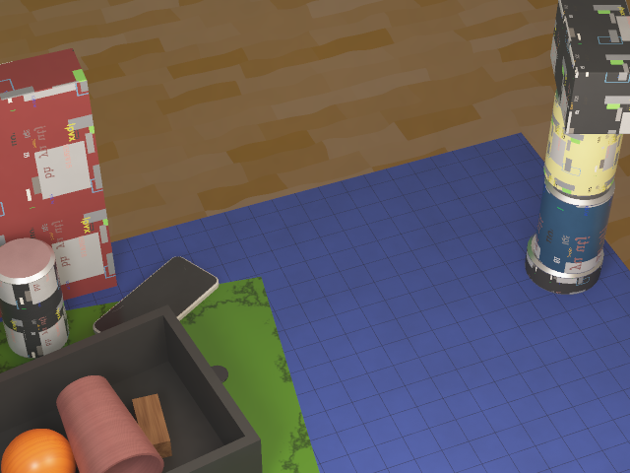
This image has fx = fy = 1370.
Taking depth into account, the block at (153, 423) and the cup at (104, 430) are 0.09 metres apart.
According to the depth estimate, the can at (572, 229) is 1.45 metres from the camera.
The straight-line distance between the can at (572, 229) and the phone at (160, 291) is 0.45 metres.
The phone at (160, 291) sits 1.52 metres from the camera.
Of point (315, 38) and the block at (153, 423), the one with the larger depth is point (315, 38).
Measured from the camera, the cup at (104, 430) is 1.28 metres away.
